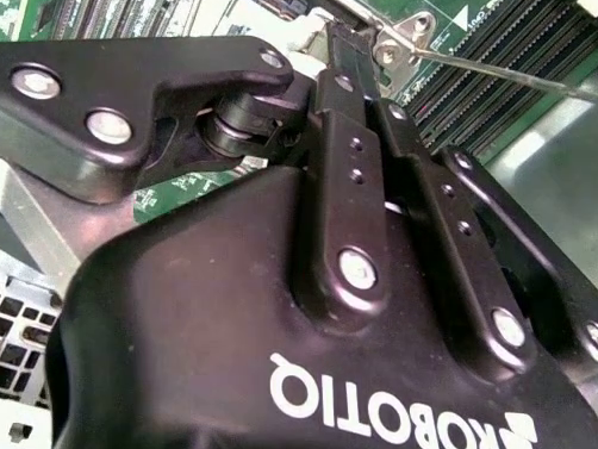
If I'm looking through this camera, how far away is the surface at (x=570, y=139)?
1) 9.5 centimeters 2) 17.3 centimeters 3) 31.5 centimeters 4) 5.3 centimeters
2
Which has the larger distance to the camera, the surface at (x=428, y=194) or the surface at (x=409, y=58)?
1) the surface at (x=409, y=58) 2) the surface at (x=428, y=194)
1
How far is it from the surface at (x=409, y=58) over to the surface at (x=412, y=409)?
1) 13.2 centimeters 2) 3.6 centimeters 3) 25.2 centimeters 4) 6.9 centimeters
1
